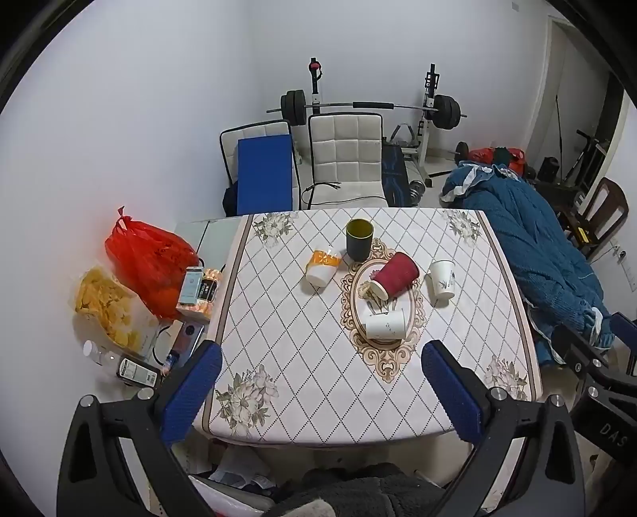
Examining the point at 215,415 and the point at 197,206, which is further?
the point at 197,206

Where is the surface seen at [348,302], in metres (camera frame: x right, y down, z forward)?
(0.073, 0.082, 0.617)

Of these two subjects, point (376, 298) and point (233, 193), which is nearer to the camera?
point (376, 298)

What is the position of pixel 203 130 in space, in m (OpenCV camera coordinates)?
(-0.571, -0.682, 0.955)

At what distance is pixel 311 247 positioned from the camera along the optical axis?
28.67 inches

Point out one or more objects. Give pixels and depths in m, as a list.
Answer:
- desk (279, 398): 0.491 m

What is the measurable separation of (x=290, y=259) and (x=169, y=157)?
0.644 meters

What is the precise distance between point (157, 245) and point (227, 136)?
2.923ft

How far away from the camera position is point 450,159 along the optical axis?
7.571ft

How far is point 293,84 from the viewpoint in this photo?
1.699 m

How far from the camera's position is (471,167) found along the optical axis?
154.4 centimetres

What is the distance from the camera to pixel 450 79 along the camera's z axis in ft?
4.990

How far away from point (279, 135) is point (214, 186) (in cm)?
44.3

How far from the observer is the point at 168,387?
0.072m

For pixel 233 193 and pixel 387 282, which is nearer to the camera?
pixel 387 282

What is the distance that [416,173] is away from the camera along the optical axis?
7.046 ft

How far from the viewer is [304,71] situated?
5.243 ft

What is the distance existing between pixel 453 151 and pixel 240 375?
2891 millimetres
